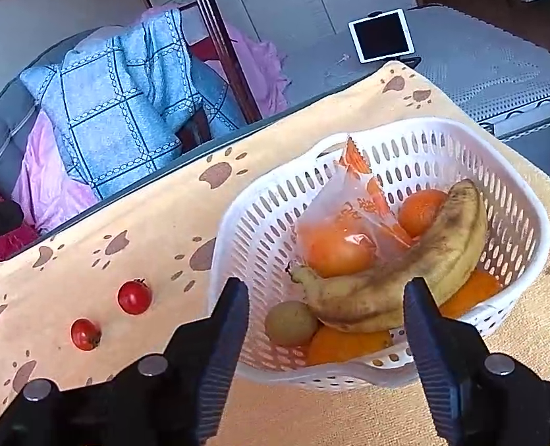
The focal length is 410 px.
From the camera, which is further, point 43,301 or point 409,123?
point 43,301

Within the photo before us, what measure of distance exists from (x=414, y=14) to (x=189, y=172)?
2092mm

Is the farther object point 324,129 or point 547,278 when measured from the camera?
point 324,129

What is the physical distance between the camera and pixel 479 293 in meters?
0.178

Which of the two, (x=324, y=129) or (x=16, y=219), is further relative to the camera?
(x=324, y=129)

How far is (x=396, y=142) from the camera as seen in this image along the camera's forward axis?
0.260m

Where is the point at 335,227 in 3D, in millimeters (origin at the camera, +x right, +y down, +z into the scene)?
(33, 3, 222)

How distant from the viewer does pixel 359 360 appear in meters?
0.145

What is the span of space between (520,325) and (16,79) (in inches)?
82.38

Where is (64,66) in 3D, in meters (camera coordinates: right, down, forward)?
(-0.464, -0.321, 0.742)

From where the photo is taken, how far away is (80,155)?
73.2 centimetres

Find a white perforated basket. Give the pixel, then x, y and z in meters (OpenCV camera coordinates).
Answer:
(518, 210), at (0.116, -0.004, 0.169)

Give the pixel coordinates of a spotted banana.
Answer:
(413, 270)

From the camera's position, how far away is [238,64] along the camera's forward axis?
81.8 centimetres

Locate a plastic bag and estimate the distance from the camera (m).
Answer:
(360, 210), 0.212 m

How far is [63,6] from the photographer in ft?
7.165

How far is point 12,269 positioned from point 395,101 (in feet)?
1.994

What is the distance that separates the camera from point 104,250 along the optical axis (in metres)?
0.467

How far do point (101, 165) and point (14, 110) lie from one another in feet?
3.751

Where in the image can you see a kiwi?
(291, 322)

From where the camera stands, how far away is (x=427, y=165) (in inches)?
10.13
